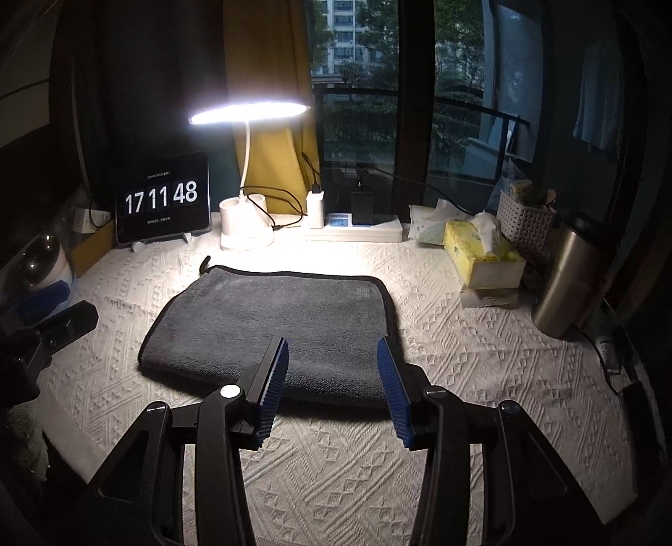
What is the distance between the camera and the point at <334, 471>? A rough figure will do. Estimated at 17 centimeters.
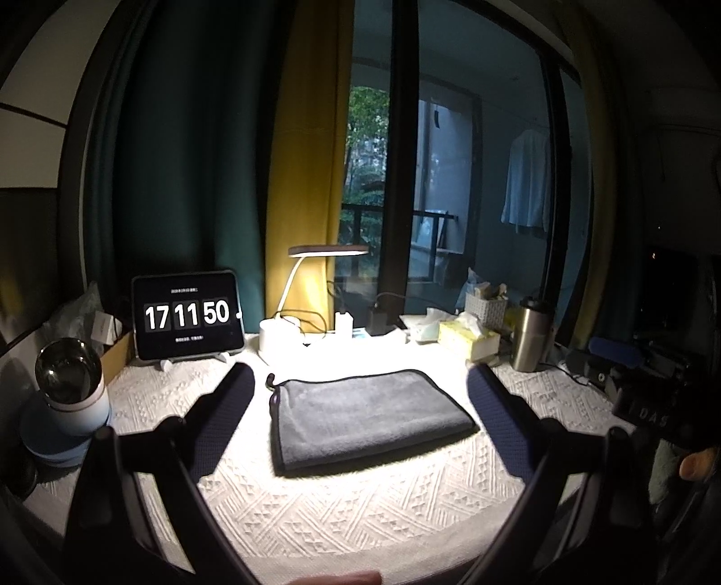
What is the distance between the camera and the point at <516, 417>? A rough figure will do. Estimated at 7 centimeters.
